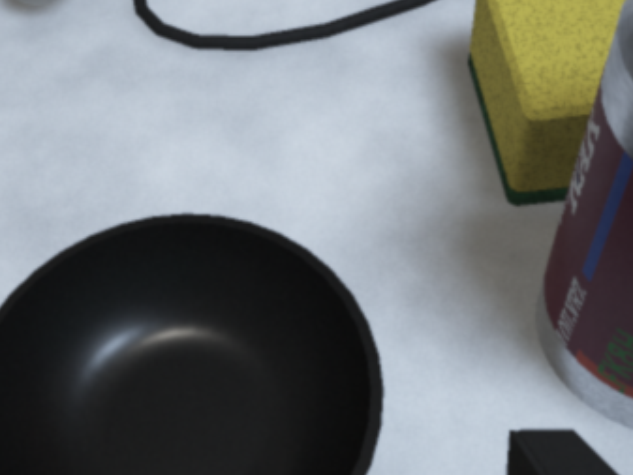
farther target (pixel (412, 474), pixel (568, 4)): pixel (568, 4)
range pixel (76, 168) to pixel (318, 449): 13.0 centimeters
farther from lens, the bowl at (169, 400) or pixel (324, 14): pixel (324, 14)
